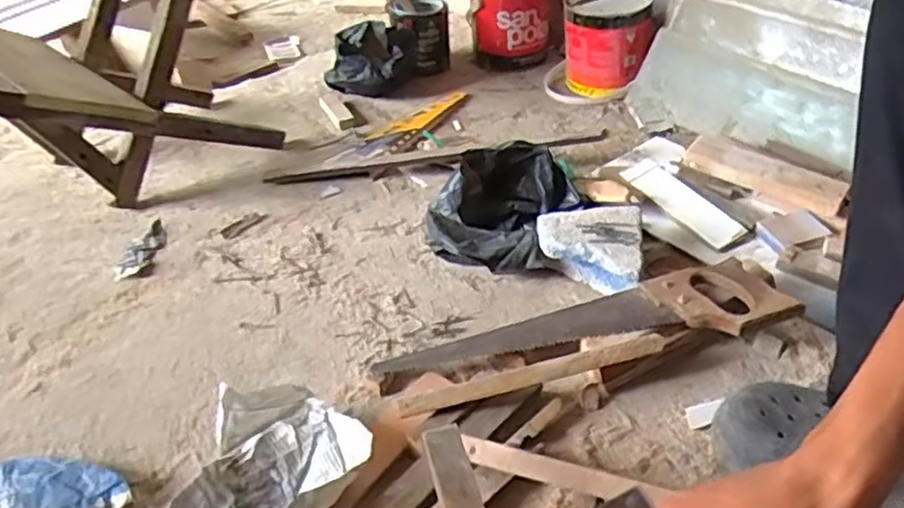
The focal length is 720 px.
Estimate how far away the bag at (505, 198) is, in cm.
91.3
